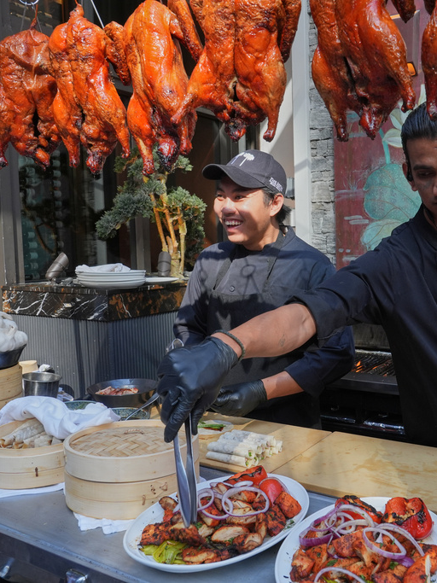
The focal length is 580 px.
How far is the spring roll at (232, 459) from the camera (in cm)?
118.7
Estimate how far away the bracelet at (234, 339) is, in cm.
100.0
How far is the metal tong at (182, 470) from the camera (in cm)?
94.8
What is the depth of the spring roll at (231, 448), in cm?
124.4
